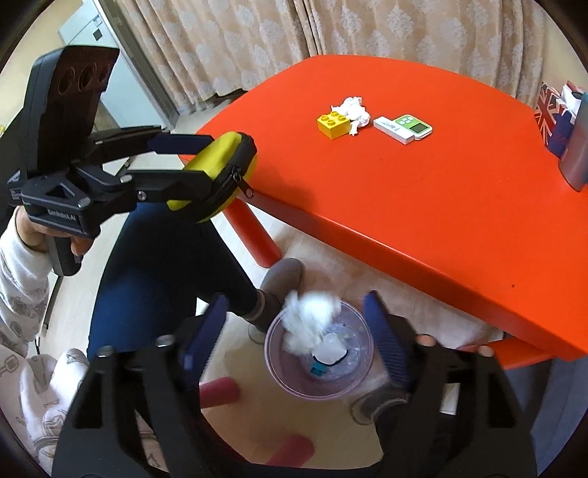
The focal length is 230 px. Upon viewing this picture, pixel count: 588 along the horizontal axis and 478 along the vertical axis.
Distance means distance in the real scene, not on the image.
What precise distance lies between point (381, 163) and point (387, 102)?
0.517ft

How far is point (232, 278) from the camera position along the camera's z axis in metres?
0.415

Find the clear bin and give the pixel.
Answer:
(320,390)

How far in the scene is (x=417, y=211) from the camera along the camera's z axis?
0.185 m

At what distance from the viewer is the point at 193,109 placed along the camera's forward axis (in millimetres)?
1770

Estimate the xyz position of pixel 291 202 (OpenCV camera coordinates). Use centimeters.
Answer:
(-0.2, -3.6, 22.6)

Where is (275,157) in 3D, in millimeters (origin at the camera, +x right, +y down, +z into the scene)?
(-23, -101, 271)

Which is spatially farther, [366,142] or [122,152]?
[366,142]

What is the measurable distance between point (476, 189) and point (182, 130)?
6.831 feet

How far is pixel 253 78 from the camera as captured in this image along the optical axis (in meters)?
1.255

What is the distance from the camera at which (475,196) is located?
0.572 feet

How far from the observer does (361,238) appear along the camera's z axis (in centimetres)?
19.0

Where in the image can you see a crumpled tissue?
(311, 320)

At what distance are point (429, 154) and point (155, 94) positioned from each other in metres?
2.227

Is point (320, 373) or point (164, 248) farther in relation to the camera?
point (320, 373)

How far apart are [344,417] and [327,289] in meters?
0.384

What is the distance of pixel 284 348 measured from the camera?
0.483 m

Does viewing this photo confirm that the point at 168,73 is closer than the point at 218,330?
No

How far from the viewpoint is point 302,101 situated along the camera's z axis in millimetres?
344

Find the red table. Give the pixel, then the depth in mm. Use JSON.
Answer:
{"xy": [423, 184], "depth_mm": 198}
